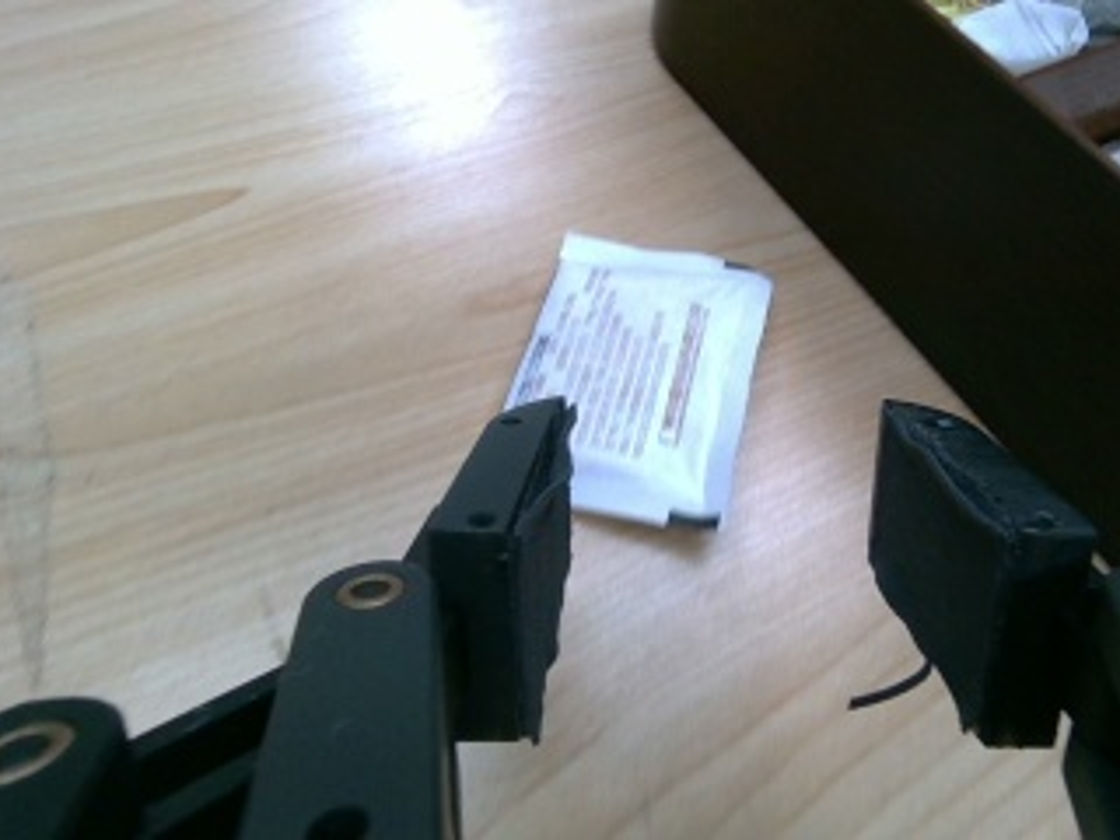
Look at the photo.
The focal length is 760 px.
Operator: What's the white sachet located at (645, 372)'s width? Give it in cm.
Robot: The width of the white sachet located at (645, 372) is 4.8 cm.
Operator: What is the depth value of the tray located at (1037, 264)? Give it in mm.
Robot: The depth of the tray located at (1037, 264) is 141 mm.
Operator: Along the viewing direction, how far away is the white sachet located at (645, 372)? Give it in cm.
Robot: The estimated depth of the white sachet located at (645, 372) from the camera is 16.0 cm.
